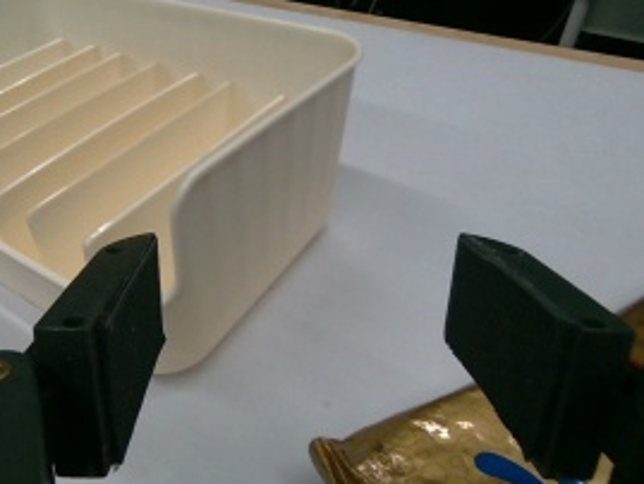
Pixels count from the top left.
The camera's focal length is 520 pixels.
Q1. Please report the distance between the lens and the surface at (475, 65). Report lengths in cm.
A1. Roughly 40.9 centimetres from the viewpoint.

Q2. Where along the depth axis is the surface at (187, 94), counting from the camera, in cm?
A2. Roughly 25.8 centimetres.

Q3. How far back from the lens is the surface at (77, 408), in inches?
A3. Somewhere near 2.6 inches.

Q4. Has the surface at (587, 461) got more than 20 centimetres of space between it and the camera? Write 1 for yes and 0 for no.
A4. 0

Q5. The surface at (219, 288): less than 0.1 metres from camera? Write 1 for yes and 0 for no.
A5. 0

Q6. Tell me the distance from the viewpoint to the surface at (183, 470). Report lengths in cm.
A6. Its depth is about 17.4 centimetres.

